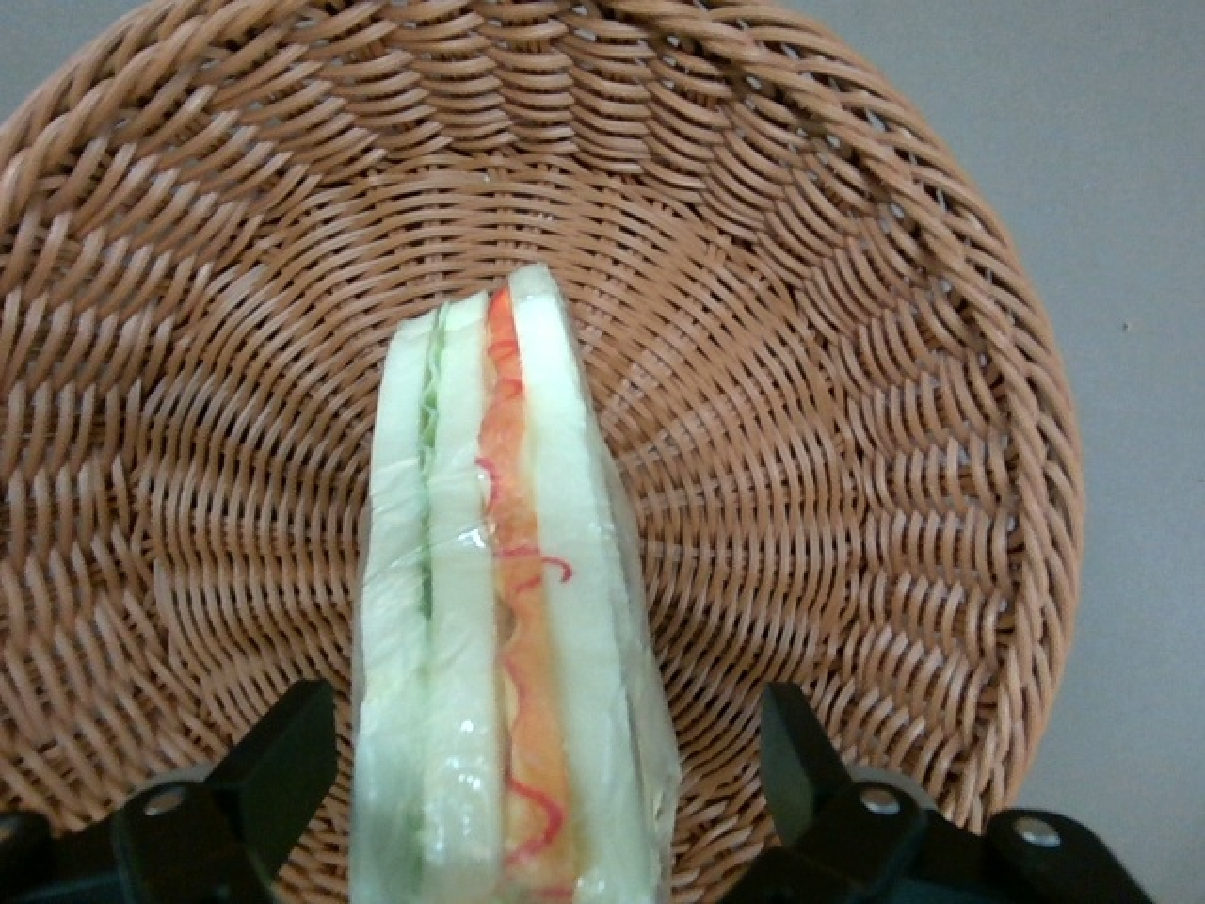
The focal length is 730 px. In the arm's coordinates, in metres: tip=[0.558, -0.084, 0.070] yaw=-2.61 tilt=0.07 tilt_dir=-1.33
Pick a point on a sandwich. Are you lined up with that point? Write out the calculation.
Sandwich: pixel (513, 620)
Where the gripper would land: (553, 695)
Error right in the picture: about -0.005 m
Error up in the picture: about 0.027 m
Picture right, in the arm's axes = (cos(yaw), sin(yaw)) = (cos(-2.61), sin(-2.61)) = (-0.862, -0.507)
Picture up, in the arm's axes = (-sin(yaw), cos(yaw)) = (0.507, -0.862)
Move = error right * picture right + error up * picture up = -0.005 * (-0.862, -0.507) + 0.027 * (0.507, -0.862) = (0.018, -0.021) m
New position = tip + move = (0.558, -0.084) + (0.018, -0.021) = (0.576, -0.105) m
Distance to move = sqrt(0.018^2 + (-0.021)^2) = 0.028 m
Lined up (within 0.02 m)? 0.028 >= 0.02, so no
